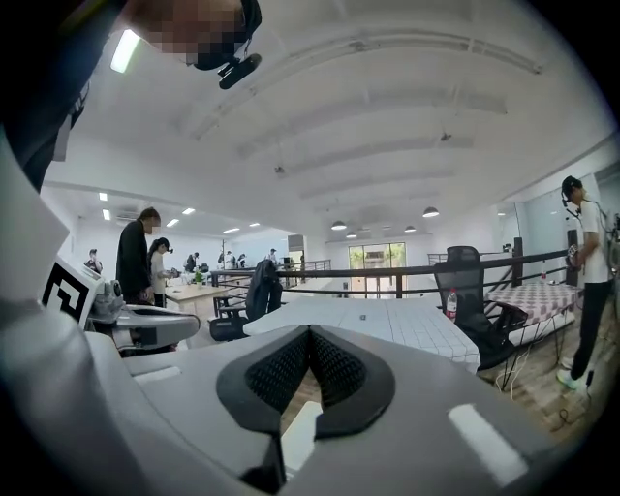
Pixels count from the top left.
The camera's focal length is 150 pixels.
Tell me how far into the scene point column 361, row 120 sits, measured from the camera. [feet]
=> around 6.6 ft
What's the z-distance of point column 362, row 126 from the camera in feet?
=> around 7.0 ft
I'd like to know which is nearer the camera: point column 259, row 129 or point column 314, row 273.
=> point column 314, row 273
Tell me how far into the scene point column 290, row 133 sits, measured from the camera. [feet]
=> around 7.4 ft
Depth estimate for point column 319, row 313, please. [feet]
=> around 3.3 ft
Could you estimate how far point column 190, row 144 is from the camera in feet?
=> around 5.8 ft
